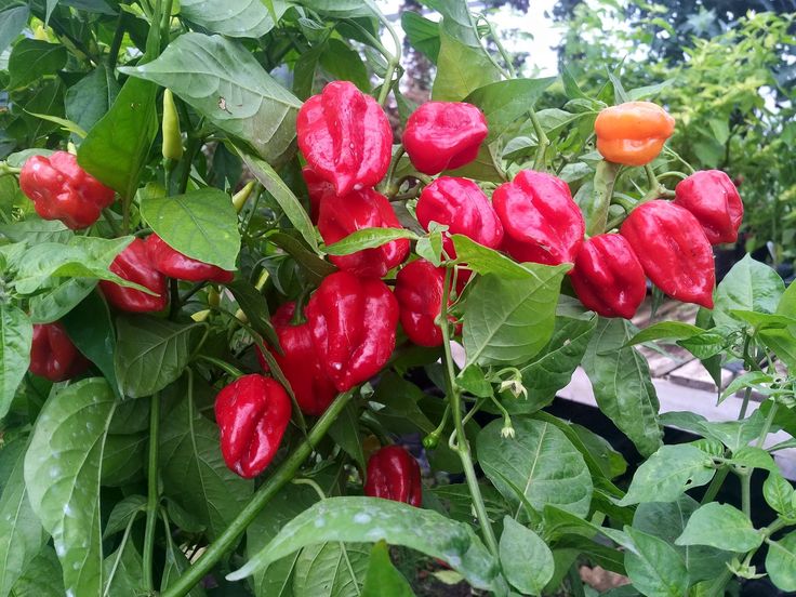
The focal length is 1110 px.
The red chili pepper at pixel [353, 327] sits 476 mm from the camera.
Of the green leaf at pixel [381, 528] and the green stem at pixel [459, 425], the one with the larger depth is the green stem.
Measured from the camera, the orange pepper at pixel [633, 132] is 511 mm away.
